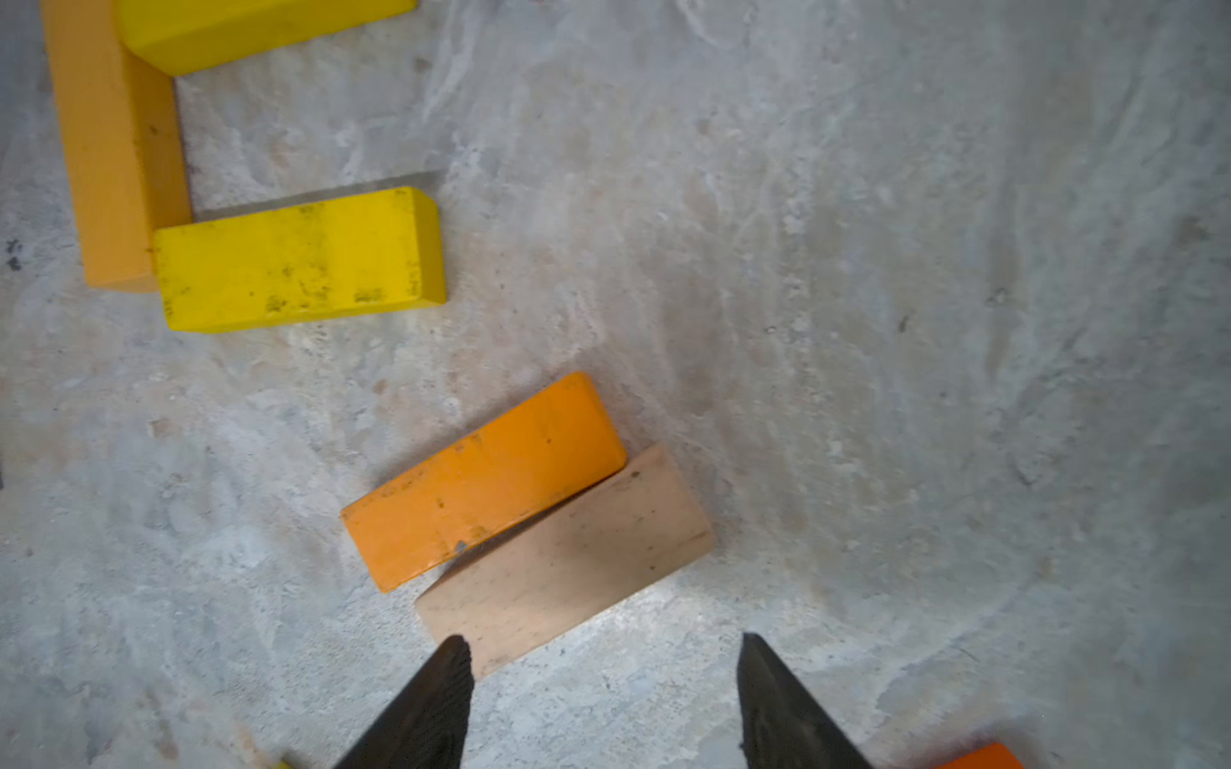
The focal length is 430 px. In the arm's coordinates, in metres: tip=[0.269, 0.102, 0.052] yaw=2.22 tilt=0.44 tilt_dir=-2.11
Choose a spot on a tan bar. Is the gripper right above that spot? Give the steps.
Tan bar: at (566, 559)
Spot straight below the gripper: (617, 591)
Gap right in the image ≈ -0.015 m
Gap up in the image ≈ 0.007 m
Image right, in the arm's axes = (cos(yaw), sin(yaw)) = (cos(2.22), sin(2.22)) = (-0.605, 0.797)
Image up, in the arm's axes = (-sin(yaw), cos(yaw)) = (-0.797, -0.605)
Move = gap right × image right + gap up × image up = -0.015 × (-0.605, 0.797) + 0.007 × (-0.797, -0.605) = (0.003, -0.016) m
Goal = tip + move = (0.269, 0.102) + (0.003, -0.016) = (0.272, 0.086) m
Distance to move = √(0.003² + (-0.016)²) = 0.016 m
Lined up (within 0.02 m)? 0.016 < 0.02, so yes
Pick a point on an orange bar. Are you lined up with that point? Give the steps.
Orange bar: at (483, 479)
Spot straight below the gripper: (617, 591)
Gap right in the image ≈ -0.040 m
Gap up in the image ≈ 0.029 m
Image right, in the arm's axes = (cos(yaw), sin(yaw)) = (cos(2.22), sin(2.22)) = (-0.605, 0.797)
Image up, in the arm's axes = (-sin(yaw), cos(yaw)) = (-0.797, -0.605)
Move = gap right × image right + gap up × image up = -0.040 × (-0.605, 0.797) + 0.029 × (-0.797, -0.605) = (0.001, -0.049) m
Goal = tip + move = (0.269, 0.102) + (0.001, -0.049) = (0.270, 0.053) m
Distance to move = √(0.001² + (-0.049)²) = 0.049 m
Lined up (within 0.02 m)? 0.049 ≥ 0.02, so no
